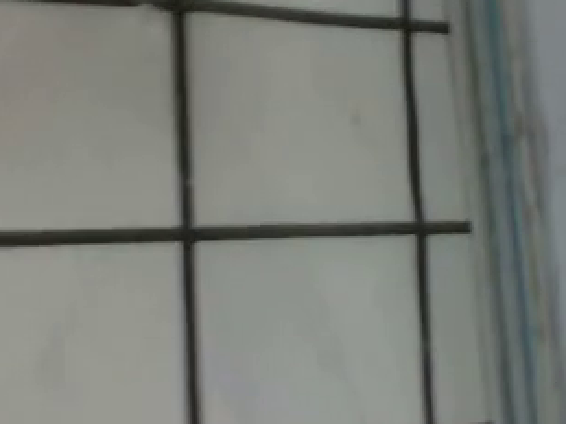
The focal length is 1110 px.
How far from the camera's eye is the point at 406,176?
252mm

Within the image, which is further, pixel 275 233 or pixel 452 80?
pixel 452 80

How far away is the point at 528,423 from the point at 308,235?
0.07 m

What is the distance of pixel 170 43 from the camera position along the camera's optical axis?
23.4 cm

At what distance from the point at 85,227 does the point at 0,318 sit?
2.4cm

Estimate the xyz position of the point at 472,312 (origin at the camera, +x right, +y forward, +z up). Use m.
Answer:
(0.043, 0.251, -0.023)

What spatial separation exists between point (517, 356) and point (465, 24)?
3.12 inches

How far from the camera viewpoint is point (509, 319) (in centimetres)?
25.6

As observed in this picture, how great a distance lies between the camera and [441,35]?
26.3 cm

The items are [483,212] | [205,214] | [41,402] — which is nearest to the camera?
[41,402]

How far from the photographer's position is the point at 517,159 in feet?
0.87

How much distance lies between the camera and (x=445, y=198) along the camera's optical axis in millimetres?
255

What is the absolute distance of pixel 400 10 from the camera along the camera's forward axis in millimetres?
260

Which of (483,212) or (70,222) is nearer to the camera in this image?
(70,222)

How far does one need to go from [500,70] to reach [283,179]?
65 mm

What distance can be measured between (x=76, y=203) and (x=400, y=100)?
0.262 ft

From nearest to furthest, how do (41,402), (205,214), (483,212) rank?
(41,402), (205,214), (483,212)

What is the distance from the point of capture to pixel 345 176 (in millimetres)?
245

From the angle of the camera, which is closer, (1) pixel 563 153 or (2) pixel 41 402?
(2) pixel 41 402

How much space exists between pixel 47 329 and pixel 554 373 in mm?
118

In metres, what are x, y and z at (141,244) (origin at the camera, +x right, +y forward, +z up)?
(-0.028, 0.222, -0.006)

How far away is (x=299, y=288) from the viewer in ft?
0.77

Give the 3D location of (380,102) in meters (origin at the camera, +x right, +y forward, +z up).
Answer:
(0.022, 0.252, 0.025)
